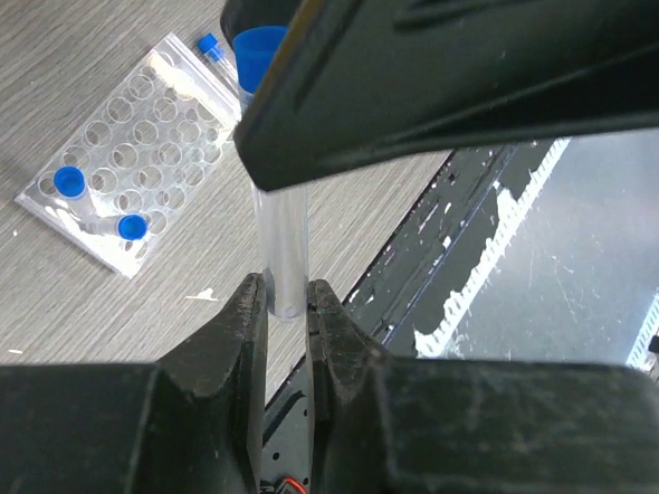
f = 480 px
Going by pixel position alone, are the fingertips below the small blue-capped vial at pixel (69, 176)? yes
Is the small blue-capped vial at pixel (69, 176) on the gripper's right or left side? left
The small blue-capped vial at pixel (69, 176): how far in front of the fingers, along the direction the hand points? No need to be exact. 8 centimeters
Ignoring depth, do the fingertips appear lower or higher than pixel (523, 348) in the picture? higher
